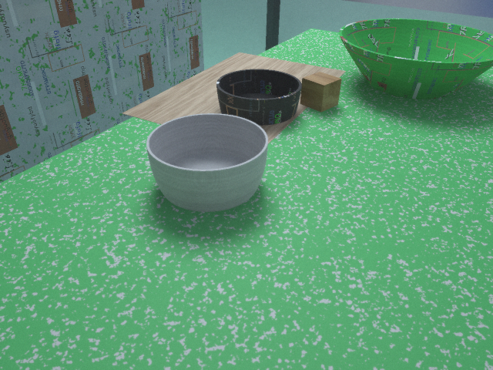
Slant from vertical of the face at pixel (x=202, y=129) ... 5°
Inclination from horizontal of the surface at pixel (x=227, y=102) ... 84°
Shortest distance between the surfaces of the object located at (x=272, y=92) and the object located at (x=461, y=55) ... 0.095 m
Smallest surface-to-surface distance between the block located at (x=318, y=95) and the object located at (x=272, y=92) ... 0.006 m
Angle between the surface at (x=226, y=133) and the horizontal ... 83°
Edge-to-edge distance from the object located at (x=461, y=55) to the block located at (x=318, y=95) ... 0.049 m
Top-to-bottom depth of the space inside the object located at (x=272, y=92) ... 0.034 m
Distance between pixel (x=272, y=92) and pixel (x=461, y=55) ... 0.322 m
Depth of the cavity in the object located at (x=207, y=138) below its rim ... 0.044 m
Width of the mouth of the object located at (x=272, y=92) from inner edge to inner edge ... 0.107 m
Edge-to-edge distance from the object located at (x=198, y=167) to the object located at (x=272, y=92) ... 0.077 m
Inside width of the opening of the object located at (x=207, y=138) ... 0.111 m
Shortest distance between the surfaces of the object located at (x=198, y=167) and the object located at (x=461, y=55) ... 0.237 m
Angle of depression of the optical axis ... 34°
